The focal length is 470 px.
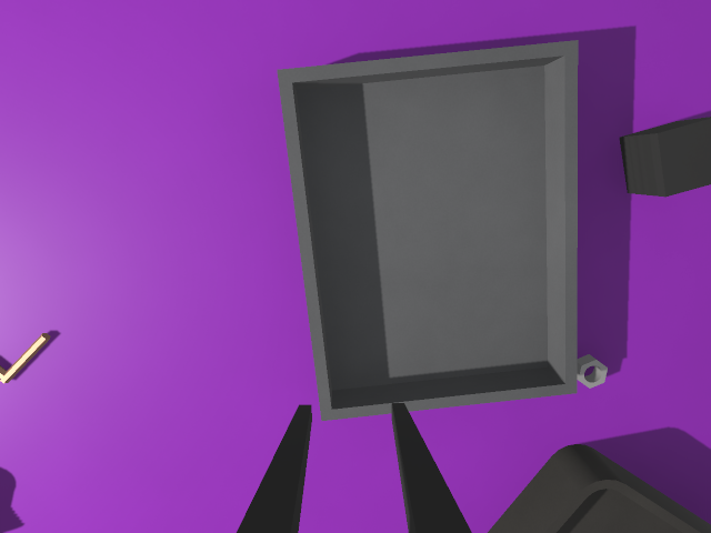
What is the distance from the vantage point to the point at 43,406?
0.723ft

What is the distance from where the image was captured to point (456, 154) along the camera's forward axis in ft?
0.655

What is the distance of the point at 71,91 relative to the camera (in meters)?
0.192

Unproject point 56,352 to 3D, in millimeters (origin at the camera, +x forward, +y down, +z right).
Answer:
(215, 40, -138)

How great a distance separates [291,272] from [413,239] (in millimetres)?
57

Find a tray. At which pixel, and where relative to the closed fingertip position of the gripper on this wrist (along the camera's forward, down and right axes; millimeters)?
[438, 225], offset (100, -51, 37)

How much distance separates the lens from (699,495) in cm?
24.4

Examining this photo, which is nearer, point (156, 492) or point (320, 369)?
point (320, 369)

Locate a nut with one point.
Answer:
[594,375]

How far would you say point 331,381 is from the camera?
0.220 metres

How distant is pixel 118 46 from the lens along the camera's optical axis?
0.619 ft

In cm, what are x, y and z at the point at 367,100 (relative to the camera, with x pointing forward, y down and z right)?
(19.4, -6.9, 0.5)

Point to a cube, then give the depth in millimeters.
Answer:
[668,158], 181 millimeters

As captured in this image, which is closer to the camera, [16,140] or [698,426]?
[16,140]

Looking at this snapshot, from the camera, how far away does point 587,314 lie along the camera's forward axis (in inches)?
8.68

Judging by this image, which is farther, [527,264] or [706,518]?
[706,518]

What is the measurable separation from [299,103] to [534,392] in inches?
6.30

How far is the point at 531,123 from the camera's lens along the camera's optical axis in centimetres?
19.8

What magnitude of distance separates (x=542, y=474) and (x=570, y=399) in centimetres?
4.1

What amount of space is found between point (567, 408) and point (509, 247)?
3.50 inches
